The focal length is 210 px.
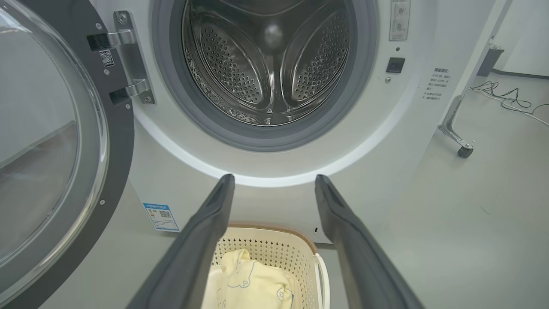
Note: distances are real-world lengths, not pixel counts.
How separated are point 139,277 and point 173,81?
0.474 metres

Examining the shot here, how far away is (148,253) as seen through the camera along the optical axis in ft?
1.783

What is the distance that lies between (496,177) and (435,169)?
246mm

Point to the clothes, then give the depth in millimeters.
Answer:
(253, 283), 387 millimeters

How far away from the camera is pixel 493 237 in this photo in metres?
0.598

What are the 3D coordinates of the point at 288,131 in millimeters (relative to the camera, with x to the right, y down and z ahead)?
(28, -33, 394)

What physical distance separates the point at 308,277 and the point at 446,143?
3.464 feet

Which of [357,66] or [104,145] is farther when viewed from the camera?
[357,66]

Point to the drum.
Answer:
(270, 64)

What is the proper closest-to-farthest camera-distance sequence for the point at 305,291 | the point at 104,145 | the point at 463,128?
1. the point at 104,145
2. the point at 305,291
3. the point at 463,128

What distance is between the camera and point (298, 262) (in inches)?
17.67

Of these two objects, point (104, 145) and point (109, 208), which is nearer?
point (104, 145)

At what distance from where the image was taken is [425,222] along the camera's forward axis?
0.645 meters

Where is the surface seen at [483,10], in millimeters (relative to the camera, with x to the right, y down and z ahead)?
(262, -174, 242)

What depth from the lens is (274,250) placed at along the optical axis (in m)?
0.471

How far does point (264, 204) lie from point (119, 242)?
437mm

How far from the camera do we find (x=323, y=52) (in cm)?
61.4

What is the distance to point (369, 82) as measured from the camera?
0.323 m

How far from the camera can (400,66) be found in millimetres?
303
